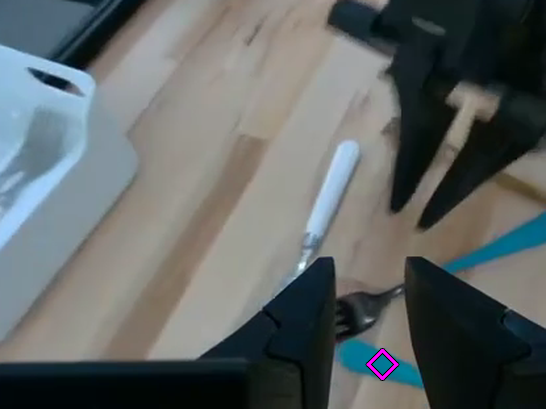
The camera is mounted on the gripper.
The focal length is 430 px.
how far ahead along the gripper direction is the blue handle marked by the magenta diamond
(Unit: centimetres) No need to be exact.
around 11cm
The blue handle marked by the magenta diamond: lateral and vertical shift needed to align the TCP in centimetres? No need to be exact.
2cm to the right, 12cm down
